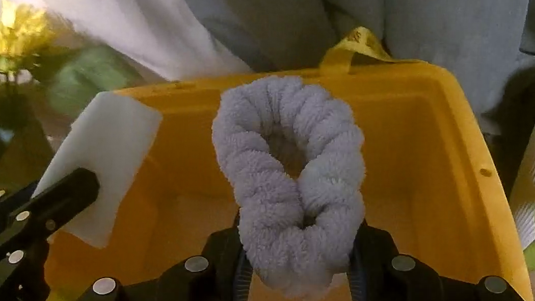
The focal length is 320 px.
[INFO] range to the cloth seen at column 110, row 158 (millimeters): 141
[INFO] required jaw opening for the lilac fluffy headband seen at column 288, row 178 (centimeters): 4.2
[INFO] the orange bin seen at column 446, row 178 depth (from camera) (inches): 6.6
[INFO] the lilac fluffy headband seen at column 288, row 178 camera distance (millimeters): 98
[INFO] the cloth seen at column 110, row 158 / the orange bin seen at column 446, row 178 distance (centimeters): 18.6
